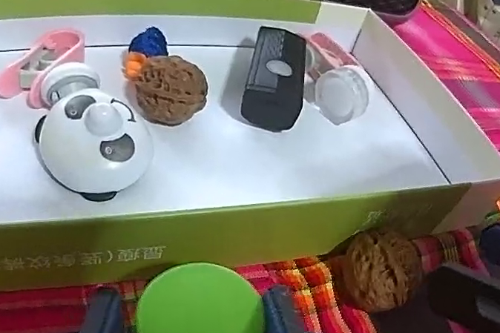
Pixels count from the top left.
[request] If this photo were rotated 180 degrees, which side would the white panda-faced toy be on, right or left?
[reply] Right.
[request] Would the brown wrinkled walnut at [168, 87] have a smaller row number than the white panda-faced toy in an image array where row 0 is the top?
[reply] Yes.
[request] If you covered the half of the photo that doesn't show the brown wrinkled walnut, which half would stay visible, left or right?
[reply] Left.
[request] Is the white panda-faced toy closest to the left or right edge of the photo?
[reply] Left.
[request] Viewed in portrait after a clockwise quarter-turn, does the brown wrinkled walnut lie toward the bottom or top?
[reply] Top.
